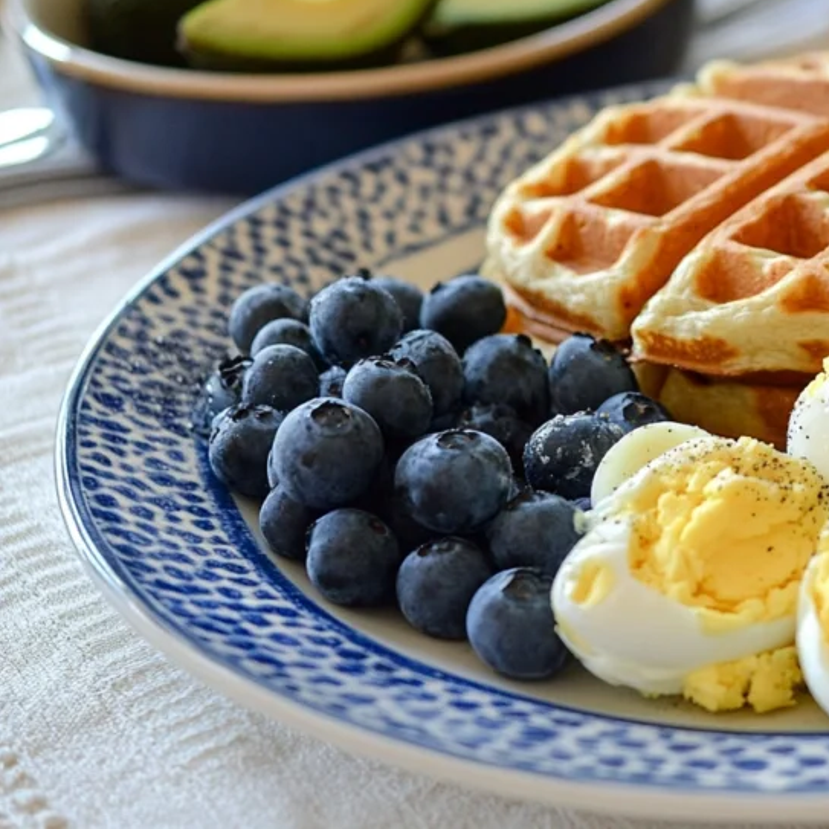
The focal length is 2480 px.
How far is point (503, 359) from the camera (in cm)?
44.9
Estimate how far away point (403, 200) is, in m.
0.536
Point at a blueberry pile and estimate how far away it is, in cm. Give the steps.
Pixel: (420, 452)
Edges: (229, 330), (576, 538)
Apparent size = √((576 − 229)² + (538 − 330)²) = 405 px
Real size ≈ 6.9 cm
Distance from the camera = focal length × real size / apparent size = 2480 × 6.9 / 405 = 42.3 cm
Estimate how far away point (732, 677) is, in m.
0.387
